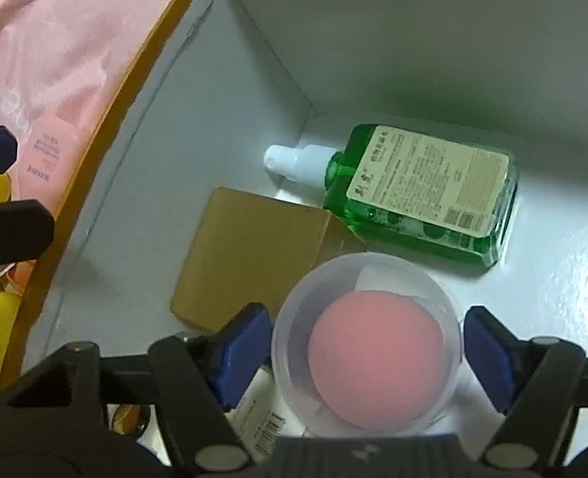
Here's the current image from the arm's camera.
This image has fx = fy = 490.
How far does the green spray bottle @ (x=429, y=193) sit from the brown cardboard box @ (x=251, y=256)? 7.5 centimetres
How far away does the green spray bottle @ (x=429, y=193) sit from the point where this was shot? 19.1 centimetres
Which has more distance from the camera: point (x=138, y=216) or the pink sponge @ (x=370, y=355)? Point (x=138, y=216)
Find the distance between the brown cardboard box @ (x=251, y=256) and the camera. 19.5 centimetres
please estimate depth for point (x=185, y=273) 20.5 centimetres
